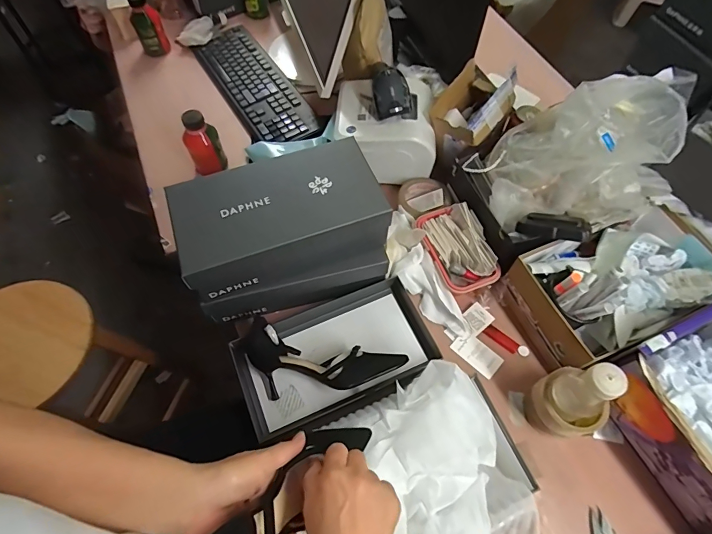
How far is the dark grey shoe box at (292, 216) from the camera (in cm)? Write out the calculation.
Endpoints: (176, 246), (383, 190)
Physical span ≈ 32.8 cm
Span in pixels = √((383 − 176)² + (246 − 190)²) = 214 px
Focal length ≈ 400 px
Distance from the camera = focal length × physical span ÷ span in pixels = 400 × 32.8 ÷ 214 = 61.3 cm
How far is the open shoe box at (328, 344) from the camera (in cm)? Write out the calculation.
Endpoints: (244, 402), (428, 330)
Physical span ≈ 31.3 cm
Span in pixels = √((428 − 244)² + (402 − 330)²) = 198 px
Distance from the camera = focal length × physical span ÷ span in pixels = 400 × 31.3 ÷ 198 = 63.2 cm
